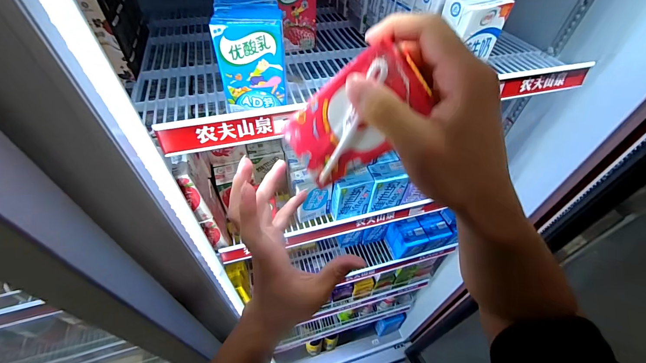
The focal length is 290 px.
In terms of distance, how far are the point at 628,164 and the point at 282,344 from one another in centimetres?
104.7

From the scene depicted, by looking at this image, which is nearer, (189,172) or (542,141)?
(189,172)

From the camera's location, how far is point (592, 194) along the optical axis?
0.46 m

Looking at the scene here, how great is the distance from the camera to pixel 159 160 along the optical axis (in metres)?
0.30

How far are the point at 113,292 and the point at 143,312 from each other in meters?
0.06

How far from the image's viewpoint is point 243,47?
0.27 meters

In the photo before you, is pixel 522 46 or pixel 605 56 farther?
pixel 522 46

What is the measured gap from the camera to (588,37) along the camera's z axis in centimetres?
42.2

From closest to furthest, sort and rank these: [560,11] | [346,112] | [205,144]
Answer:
1. [346,112]
2. [205,144]
3. [560,11]

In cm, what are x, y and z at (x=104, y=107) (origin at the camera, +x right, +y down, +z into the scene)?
(-16.2, -5.5, 21.2)

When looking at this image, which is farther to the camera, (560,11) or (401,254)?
(401,254)

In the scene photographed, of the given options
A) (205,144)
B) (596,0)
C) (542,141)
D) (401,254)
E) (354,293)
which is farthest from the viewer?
(354,293)

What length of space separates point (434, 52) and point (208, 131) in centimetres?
23.5

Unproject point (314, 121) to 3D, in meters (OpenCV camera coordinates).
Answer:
(-0.006, -0.046, 0.219)

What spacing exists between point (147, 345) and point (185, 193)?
0.20 meters

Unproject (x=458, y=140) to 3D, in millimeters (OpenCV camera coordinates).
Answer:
(78, -24, 166)

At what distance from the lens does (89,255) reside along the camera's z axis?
9.34 inches

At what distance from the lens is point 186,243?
344 millimetres

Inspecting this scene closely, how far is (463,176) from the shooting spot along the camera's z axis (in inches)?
6.91

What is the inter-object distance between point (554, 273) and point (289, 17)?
455 millimetres

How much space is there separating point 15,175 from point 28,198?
0.053 feet

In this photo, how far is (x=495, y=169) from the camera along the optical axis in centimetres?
17.9

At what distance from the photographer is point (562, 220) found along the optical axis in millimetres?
509
